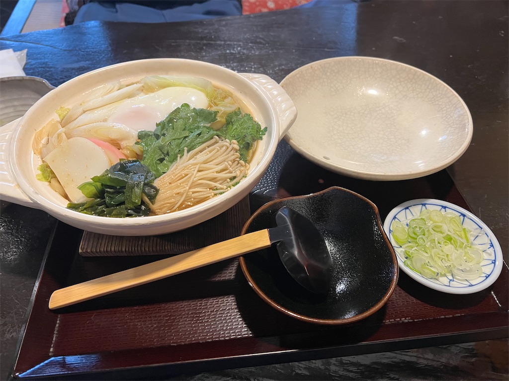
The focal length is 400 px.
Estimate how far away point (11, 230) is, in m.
0.339
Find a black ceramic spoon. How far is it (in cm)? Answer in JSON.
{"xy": [289, 247], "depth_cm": 28.6}
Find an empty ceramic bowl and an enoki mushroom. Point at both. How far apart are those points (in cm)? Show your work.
Empty ceramic bowl: at (376, 118), depth ≈ 43.5 cm
Enoki mushroom: at (199, 175), depth ≈ 29.7 cm
Gap across the image ≈ 18.8 cm
Depth gap = 43.5 - 29.7 = 13.8 cm
Distance = √(gap across the image² + depth gap²) = √(18.8² + 13.8²) = 23.3 cm
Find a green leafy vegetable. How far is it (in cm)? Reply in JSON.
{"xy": [194, 135], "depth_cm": 32.1}
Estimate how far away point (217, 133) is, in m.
0.328
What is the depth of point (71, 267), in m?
0.314
